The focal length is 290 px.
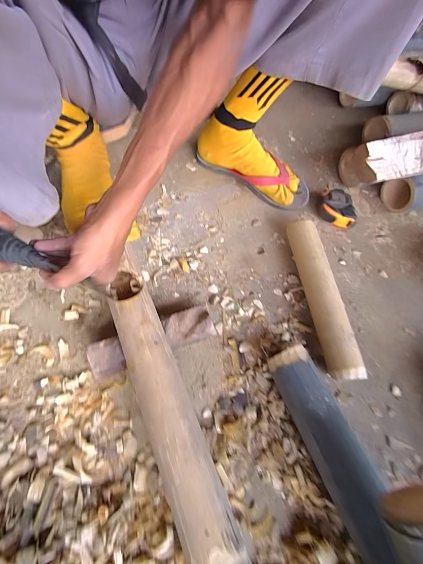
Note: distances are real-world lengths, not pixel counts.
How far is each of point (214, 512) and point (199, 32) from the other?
44.8cm

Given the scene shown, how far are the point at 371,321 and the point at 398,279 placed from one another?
102mm

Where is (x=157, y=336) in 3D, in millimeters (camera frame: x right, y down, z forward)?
(-64, 63, 342)

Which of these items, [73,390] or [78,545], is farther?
[73,390]

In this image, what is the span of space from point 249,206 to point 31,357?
42.8cm

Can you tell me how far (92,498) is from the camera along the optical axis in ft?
1.068

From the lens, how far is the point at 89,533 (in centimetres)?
30.4

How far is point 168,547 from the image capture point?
0.313 metres

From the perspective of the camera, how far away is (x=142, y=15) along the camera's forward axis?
31.2 centimetres

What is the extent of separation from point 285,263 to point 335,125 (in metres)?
0.419

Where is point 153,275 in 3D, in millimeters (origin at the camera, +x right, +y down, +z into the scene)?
(-93, -12, 456)

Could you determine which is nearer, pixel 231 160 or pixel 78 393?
pixel 78 393

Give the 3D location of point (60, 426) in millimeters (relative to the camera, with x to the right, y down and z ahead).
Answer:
(-183, 174, 352)

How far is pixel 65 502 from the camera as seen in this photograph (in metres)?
0.321

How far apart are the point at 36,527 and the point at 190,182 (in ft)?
1.704

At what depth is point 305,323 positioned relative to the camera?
44.4 centimetres

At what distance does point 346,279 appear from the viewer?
1.578ft

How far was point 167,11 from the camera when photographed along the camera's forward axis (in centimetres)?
32.8

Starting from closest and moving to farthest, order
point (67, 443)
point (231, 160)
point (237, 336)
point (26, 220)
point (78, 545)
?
point (26, 220), point (78, 545), point (67, 443), point (237, 336), point (231, 160)

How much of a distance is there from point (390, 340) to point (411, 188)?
274 mm

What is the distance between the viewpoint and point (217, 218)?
516 millimetres

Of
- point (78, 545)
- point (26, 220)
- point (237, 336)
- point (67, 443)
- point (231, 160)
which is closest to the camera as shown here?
point (26, 220)

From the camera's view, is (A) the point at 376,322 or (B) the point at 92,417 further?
(A) the point at 376,322
